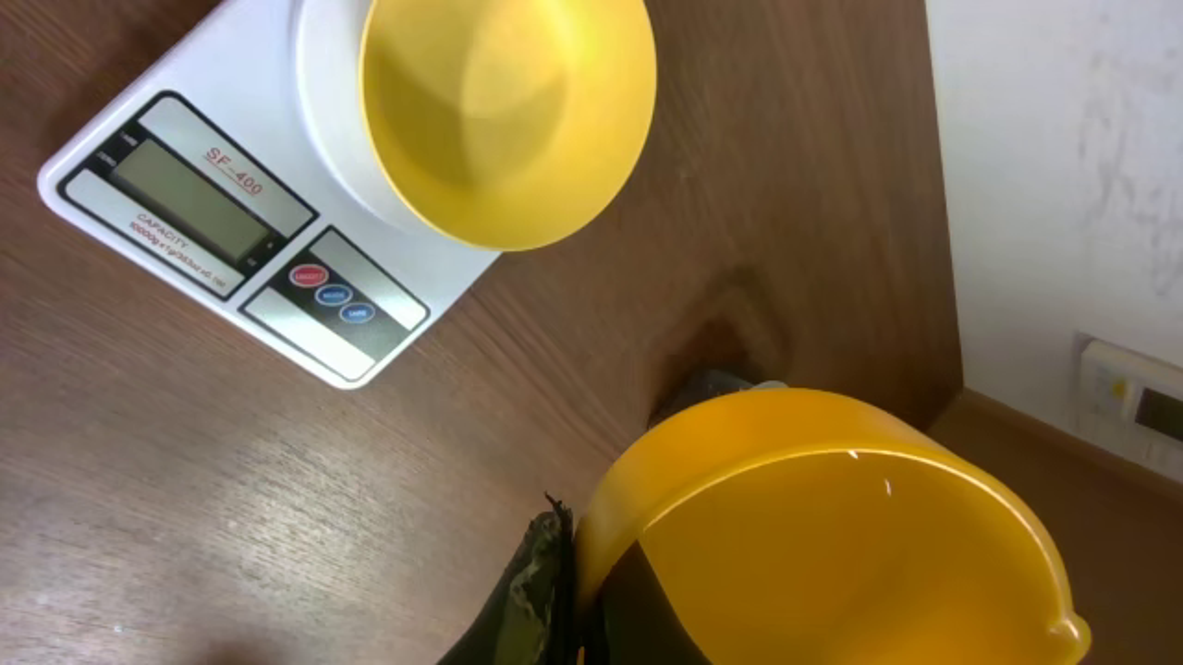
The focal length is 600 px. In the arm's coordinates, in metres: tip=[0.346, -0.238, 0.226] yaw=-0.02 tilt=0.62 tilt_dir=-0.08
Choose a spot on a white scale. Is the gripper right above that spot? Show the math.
White scale: pixel (219, 178)
Spot straight below the gripper: (292, 211)
Error right in the picture: about -0.023 m
Error up in the picture: about 0.018 m
Picture right, in the arm's axes = (cos(yaw), sin(yaw)) = (cos(-0.02), sin(-0.02)) = (1.000, -0.020)
Picture up, in the arm's axes = (-sin(yaw), cos(yaw)) = (0.020, 1.000)
Move = error right * picture right + error up * picture up = -0.023 * (1.000, -0.020) + 0.018 * (0.020, 1.000) = (-0.023, 0.018) m
Goal = tip + move = (0.346, -0.238) + (-0.023, 0.018) = (0.323, -0.220) m
Distance to move = sqrt((-0.023)^2 + 0.018^2) = 0.029 m
Lined up (within 0.02 m)? 0.029 >= 0.02, so no
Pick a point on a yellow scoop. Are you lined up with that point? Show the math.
Yellow scoop: pixel (843, 551)
Spot straight below the gripper: (292, 211)
Error right in the picture: about 0.049 m
Error up in the picture: about -0.017 m
Picture right, in the arm's axes = (cos(yaw), sin(yaw)) = (cos(-0.02), sin(-0.02)) = (1.000, -0.020)
Picture up, in the arm's axes = (-sin(yaw), cos(yaw)) = (0.020, 1.000)
Move = error right * picture right + error up * picture up = 0.049 * (1.000, -0.020) + (-0.017) * (0.020, 1.000) = (0.049, -0.018) m
Goal = tip + move = (0.346, -0.238) + (0.049, -0.018) = (0.395, -0.256) m
Distance to move = sqrt(0.049^2 + (-0.018)^2) = 0.052 m
Lined up (within 0.02 m)? 0.052 >= 0.02, so no
